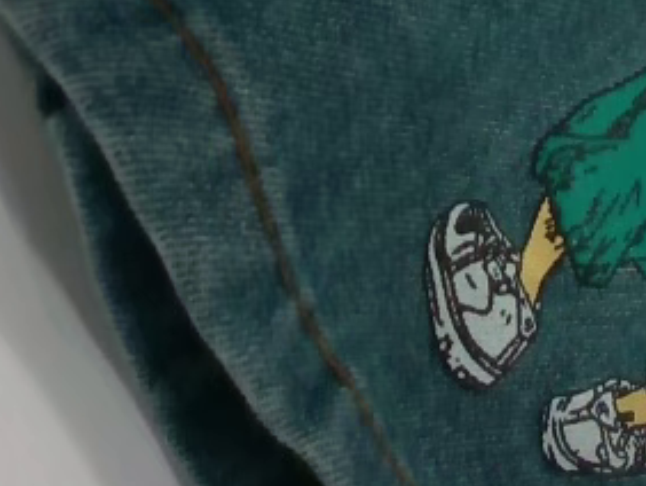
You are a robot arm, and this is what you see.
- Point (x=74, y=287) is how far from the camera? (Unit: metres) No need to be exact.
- 0.17 metres
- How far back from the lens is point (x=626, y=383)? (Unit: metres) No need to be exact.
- 0.21 metres
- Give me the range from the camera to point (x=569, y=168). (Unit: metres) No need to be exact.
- 0.21 metres
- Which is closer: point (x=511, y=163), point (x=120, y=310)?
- point (x=120, y=310)
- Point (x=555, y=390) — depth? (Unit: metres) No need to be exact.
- 0.20 metres
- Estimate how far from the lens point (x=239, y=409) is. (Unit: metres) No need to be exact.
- 0.17 metres
